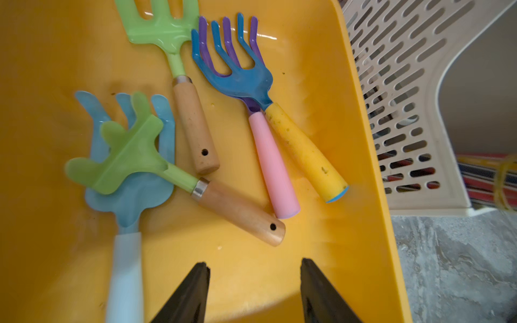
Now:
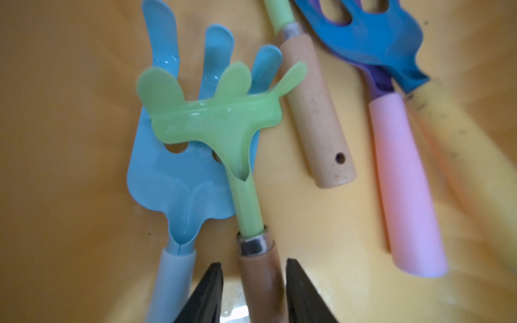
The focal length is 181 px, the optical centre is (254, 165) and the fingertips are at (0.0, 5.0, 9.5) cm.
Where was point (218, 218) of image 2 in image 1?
[153, 206]
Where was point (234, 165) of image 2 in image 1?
[156, 167]
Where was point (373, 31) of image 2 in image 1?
[246, 79]
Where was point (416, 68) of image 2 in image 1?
[268, 98]
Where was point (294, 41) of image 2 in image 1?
[180, 86]
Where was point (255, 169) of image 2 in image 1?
[175, 159]
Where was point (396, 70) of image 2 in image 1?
[256, 99]
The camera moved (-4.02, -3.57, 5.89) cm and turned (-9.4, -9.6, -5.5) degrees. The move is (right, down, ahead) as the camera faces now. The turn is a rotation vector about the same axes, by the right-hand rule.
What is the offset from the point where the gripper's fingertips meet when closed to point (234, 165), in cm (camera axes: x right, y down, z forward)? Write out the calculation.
Same point in image 1: (156, 167)
Lens distortion: small
Corrected for the turn = (156, 167) rotated by (9.4, 9.6, 5.5) degrees = (193, 130)
Disparity in x = 193 - 234 = -41 px
Pixels from centre = 193 - 254 = -61 px
Depth = (focal length * move right - pixels from centre * move ahead) / disparity = (181 * (-4.02) - (-61) * 5.89) / (-41) = (-727.62 - (-359.29)) / (-41) = -368.33 / (-41) = 9.0 cm
Right of the camera = (x - centre x) * depth / focal length = (234 - 254) * 9.0 / 181 = -1.0 cm
Down from the camera = (y - centre y) * depth / focal length = (165 - 165) * 9.0 / 181 = 0.0 cm
From the fingertips = (right, down, depth) - fingertips = (-1.0, 0.0, 9.0) - (0.0, 5.0, 9.5) = (-1.0, -5.0, -0.5) cm
If I closed now, would that point be between the fingertips? no
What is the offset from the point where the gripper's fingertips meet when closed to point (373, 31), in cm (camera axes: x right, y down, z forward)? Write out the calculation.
Same point in image 1: (246, 79)
Lens distortion: small
Corrected for the turn = (246, 79) rotated by (9.4, 9.6, 5.5) degrees = (288, 39)
Disparity in x = 288 - 373 = -85 px
Pixels from centre = 288 - 254 = 34 px
Depth = (focal length * move right - pixels from centre * move ahead) / disparity = (181 * (-4.02) - 34 * 5.89) / (-85) = (-727.62 - 200.26) / (-85) = -927.88 / (-85) = 10.9 cm
Right of the camera: about 7.2 cm
Down from the camera: about -7.6 cm
From the fingertips = (right, down, depth) - fingertips = (7.2, -7.6, 10.9) - (0.0, 5.0, 9.5) = (7.2, -12.6, 1.4) cm
If I closed now, would that point be between the fingertips? no
